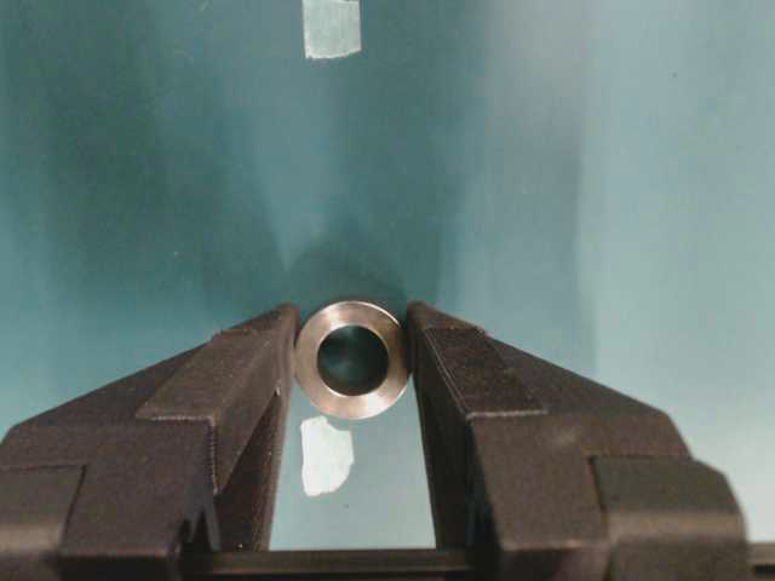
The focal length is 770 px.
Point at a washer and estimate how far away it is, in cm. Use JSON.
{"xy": [345, 314], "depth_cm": 13.4}
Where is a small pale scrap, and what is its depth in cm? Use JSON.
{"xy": [332, 21], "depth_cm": 13.4}
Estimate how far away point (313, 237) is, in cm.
14.0
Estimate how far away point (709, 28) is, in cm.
13.6
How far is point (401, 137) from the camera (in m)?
0.138
